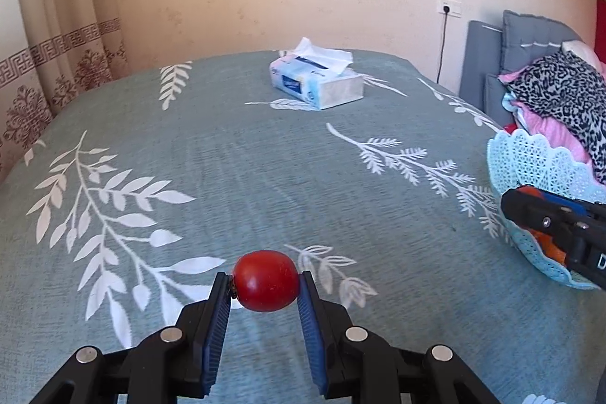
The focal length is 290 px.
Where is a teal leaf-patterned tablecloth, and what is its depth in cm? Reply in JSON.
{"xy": [220, 179], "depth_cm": 28.3}
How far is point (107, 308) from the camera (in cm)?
18.3
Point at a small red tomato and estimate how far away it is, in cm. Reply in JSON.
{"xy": [265, 280], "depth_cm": 10.8}
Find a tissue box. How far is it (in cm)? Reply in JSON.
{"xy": [316, 79], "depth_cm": 35.4}
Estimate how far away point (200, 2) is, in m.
0.868
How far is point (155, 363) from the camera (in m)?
0.064
